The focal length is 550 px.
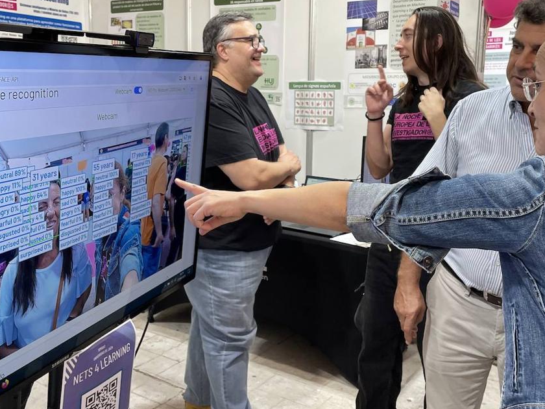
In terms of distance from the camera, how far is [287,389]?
2.62 meters

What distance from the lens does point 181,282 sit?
1.26 m

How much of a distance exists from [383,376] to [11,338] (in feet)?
5.33

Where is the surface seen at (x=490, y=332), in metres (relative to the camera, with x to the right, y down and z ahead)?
(0.57, 0.33, 1.42)

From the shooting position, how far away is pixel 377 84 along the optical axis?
2264 mm

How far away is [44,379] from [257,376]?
3.33 ft

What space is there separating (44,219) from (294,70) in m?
2.67

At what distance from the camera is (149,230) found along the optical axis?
1097mm

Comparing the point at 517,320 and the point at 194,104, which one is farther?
the point at 194,104

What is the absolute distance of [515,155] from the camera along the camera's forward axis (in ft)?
4.65

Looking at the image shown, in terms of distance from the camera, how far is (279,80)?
3.37m

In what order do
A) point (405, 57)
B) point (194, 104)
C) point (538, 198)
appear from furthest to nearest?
point (405, 57) → point (194, 104) → point (538, 198)

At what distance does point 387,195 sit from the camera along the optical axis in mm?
847

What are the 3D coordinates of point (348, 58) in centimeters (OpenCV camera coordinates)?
(43, -83, 311)

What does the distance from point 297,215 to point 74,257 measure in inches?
14.6

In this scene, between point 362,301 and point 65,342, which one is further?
point 362,301

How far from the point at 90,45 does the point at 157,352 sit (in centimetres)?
240

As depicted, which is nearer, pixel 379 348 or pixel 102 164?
pixel 102 164

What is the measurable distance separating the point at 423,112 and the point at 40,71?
140 cm

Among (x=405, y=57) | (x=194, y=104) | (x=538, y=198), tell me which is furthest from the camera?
(x=405, y=57)

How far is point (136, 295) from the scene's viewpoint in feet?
3.63

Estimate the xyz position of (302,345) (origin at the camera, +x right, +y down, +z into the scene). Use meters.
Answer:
(0.17, 0.78, 3.06)

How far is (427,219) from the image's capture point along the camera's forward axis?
0.81 metres
